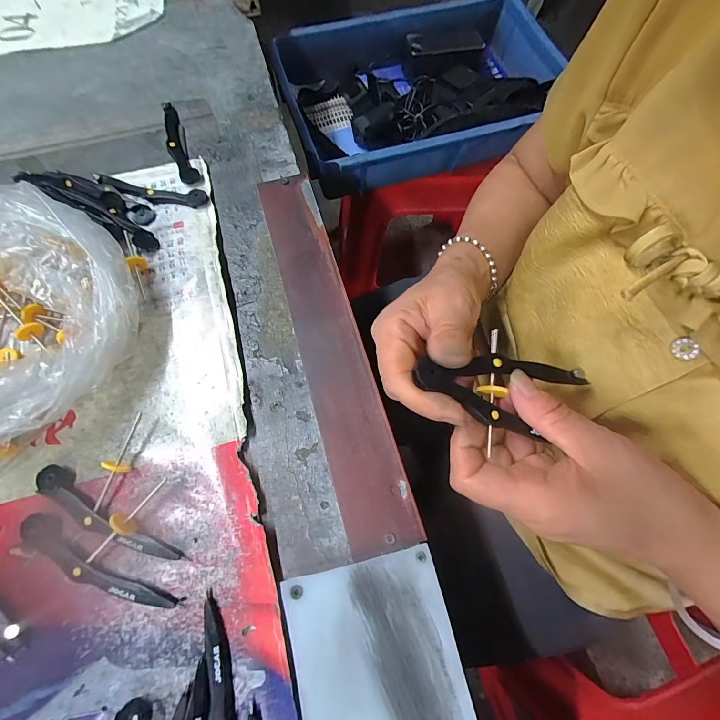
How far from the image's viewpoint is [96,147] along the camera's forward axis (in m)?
0.346

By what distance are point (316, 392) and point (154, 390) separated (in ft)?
0.400

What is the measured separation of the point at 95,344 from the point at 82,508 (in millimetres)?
108

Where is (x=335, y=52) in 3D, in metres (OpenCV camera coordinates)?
(-0.040, -0.503, 0.575)

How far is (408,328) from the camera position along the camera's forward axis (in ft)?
0.696

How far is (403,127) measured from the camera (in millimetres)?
547

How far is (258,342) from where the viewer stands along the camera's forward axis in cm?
28.2

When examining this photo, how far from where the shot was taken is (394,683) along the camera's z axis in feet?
0.667

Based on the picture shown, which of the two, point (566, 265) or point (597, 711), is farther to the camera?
point (597, 711)

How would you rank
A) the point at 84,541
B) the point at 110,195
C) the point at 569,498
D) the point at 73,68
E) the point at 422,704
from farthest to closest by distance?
the point at 73,68
the point at 110,195
the point at 84,541
the point at 422,704
the point at 569,498

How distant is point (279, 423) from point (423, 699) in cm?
18.6

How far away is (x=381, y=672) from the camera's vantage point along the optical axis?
0.672ft

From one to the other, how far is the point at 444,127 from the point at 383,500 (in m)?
0.504

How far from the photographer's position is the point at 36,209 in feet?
0.810

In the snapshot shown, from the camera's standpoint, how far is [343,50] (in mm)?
579

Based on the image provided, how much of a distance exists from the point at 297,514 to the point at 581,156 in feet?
0.943

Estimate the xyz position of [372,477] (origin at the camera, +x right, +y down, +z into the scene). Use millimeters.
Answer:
(8, 82, 245)

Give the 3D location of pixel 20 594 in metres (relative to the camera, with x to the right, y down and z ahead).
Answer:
(-0.211, 0.145, 0.218)

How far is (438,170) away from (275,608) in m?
0.581

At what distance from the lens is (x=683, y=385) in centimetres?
19.8

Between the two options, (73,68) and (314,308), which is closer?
(314,308)

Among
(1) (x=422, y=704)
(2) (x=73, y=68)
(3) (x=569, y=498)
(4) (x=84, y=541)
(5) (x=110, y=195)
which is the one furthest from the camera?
(2) (x=73, y=68)

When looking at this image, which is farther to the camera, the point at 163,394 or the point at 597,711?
the point at 597,711
